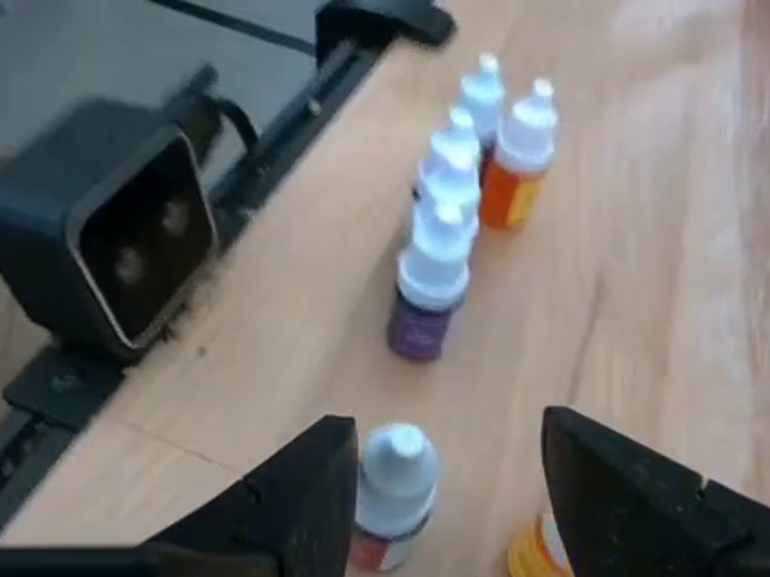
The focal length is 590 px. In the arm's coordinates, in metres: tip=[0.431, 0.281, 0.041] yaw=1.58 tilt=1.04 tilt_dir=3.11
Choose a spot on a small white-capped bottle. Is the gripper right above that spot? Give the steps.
Small white-capped bottle: pixel (393, 492)
Going straight down, the gripper lands at: (425, 510)
Error right in the image ≈ -0.010 m
Error up in the image ≈ -0.012 m, ignoring height (the point only appears above the landing spot because of the viewpoint)
Image right, in the arm's axes = (cos(yaw), sin(yaw)) = (cos(1.58), sin(1.58)) = (-0.009, 1.000)
Image up, in the arm's axes = (-sin(yaw), cos(yaw)) = (-1.000, -0.009)
Move = error right × image right + error up × image up = -0.010 × (-0.009, 1.000) + (-0.012) × (-1.000, -0.009) = (0.012, -0.010) m
Goal = tip + move = (0.431, 0.281) + (0.012, -0.010) = (0.443, 0.271) m
Distance to move = √(0.012² + (-0.010)²) = 0.016 m
Lined up (within 0.02 m)? 0.016 < 0.02, so yes
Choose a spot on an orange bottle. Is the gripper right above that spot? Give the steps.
Orange bottle: pixel (535, 561)
Going straight down, the gripper lands at: (425, 510)
Error right in the image ≈ 0.021 m
Error up in the image ≈ -0.016 m
Image right, in the arm's axes = (cos(yaw), sin(yaw)) = (cos(1.58), sin(1.58)) = (-0.009, 1.000)
Image up, in the arm's axes = (-sin(yaw), cos(yaw)) = (-1.000, -0.009)
Move = error right × image right + error up × image up = 0.021 × (-0.009, 1.000) + (-0.016) × (-1.000, -0.009) = (0.016, 0.021) m
Goal = tip + move = (0.431, 0.281) + (0.016, 0.021) = (0.447, 0.302) m
Distance to move = √(0.016² + 0.021²) = 0.026 m
Lined up (within 0.02 m)? 0.026 ≥ 0.02, so no
